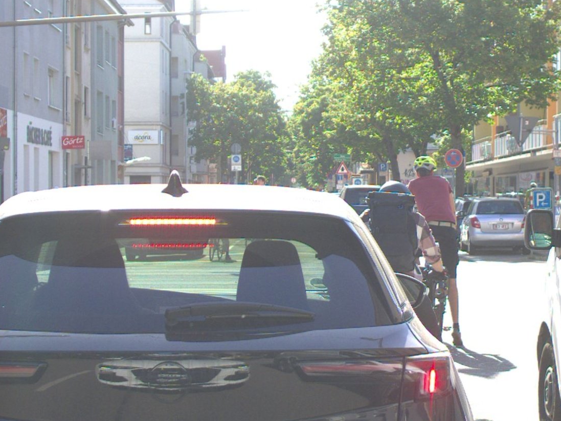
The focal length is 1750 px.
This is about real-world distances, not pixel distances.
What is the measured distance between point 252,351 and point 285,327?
16 cm

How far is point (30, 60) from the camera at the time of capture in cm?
5188

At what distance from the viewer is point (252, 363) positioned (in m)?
4.65

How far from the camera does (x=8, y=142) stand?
46.4 meters

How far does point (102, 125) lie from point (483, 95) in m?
20.1

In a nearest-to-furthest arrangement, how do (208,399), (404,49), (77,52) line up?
1. (208,399)
2. (404,49)
3. (77,52)

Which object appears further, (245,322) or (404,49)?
(404,49)

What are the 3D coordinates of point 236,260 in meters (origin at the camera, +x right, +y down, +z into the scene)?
(-0.12, 0.14, 4.93)

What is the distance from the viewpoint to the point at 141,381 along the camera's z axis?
4.57m

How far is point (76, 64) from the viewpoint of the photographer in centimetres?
6274

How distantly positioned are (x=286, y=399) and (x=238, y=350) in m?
0.18

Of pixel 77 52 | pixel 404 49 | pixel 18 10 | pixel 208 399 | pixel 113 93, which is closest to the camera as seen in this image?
pixel 208 399

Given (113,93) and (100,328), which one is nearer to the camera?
(100,328)

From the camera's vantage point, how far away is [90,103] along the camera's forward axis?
66917 mm

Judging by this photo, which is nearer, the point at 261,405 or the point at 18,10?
the point at 261,405

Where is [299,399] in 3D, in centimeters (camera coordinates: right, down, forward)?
(5, 50, 464)

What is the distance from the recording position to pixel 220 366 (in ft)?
15.1

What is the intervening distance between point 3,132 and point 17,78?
2966 mm

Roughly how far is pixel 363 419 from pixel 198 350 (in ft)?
1.66

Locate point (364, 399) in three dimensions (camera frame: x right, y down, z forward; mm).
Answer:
(227, 511, 4761)

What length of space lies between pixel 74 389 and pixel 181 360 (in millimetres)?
290

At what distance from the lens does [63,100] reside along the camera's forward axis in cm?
5903

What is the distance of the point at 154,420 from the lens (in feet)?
14.8
